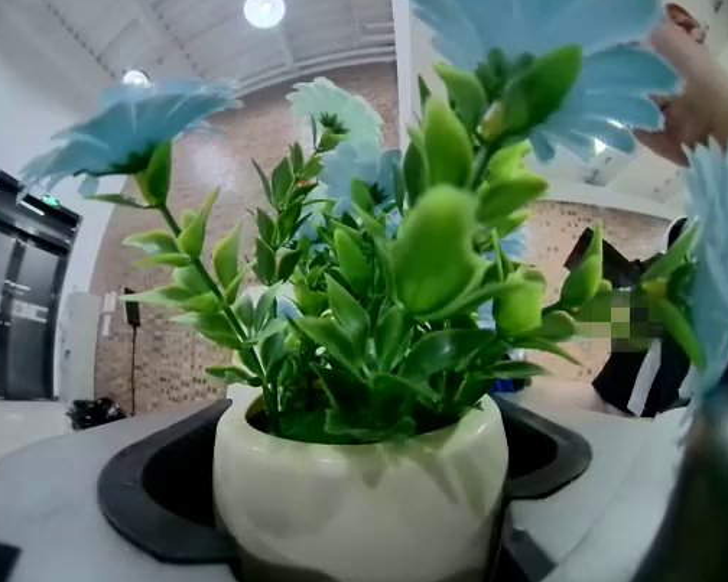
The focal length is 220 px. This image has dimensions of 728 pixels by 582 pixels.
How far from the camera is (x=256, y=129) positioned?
242.5 centimetres

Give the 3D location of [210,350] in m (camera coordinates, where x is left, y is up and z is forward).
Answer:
(1.389, -0.537, 1.695)

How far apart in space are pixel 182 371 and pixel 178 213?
6.498ft

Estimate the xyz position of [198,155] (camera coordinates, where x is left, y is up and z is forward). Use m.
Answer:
(2.456, 2.053, 2.486)

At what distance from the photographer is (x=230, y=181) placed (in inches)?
86.44

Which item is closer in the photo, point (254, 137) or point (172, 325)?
point (172, 325)

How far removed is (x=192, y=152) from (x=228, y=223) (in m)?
2.000

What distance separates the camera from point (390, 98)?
2268 millimetres

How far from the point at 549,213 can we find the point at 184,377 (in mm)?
3741

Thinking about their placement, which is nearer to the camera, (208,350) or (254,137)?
(208,350)

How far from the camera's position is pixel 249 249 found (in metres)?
1.901

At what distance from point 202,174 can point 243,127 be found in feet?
2.993

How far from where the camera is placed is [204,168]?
7.756 feet

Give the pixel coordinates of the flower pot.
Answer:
(358, 490)

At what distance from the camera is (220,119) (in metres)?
2.703

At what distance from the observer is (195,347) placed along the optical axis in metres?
1.720

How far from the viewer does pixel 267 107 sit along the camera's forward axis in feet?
8.395
